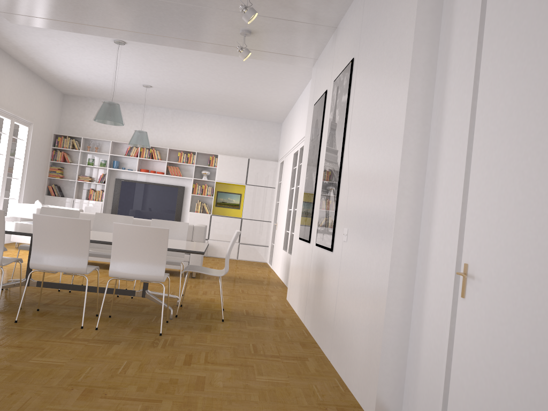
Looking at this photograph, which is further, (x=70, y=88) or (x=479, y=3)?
(x=70, y=88)

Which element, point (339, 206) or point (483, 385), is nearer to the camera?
point (483, 385)

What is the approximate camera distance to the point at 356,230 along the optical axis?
3.59 m

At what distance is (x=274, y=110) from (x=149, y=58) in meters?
3.48

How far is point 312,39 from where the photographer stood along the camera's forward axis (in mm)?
5760

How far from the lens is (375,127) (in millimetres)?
3411

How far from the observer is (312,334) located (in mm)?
4714

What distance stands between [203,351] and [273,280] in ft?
15.8

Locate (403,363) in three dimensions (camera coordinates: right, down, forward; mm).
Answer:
(760, 985, 2790)

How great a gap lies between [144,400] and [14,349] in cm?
124

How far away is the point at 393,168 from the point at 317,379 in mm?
1633

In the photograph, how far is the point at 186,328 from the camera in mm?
4445

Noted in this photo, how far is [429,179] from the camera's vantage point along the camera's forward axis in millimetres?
2780

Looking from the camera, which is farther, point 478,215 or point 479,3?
point 479,3

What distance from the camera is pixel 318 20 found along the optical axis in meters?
5.19

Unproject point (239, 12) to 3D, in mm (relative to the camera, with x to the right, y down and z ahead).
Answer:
(-381, -2021, 5240)

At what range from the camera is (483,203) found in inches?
83.7

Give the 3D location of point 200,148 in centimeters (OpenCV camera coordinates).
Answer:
(-183, -117, 1182)

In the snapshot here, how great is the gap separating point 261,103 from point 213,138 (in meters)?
2.24

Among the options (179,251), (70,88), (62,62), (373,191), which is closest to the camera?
(373,191)

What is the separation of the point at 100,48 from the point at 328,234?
5346 millimetres

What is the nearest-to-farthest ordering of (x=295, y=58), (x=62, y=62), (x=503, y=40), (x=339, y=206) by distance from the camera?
(x=503, y=40) < (x=339, y=206) < (x=295, y=58) < (x=62, y=62)

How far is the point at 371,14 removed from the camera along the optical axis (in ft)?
12.8
